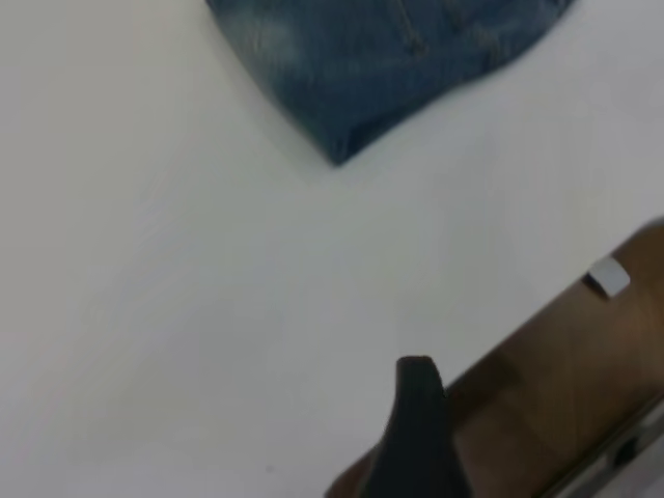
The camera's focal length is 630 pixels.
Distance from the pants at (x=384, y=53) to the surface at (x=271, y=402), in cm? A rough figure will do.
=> 33 centimeters
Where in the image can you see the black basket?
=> No black basket visible
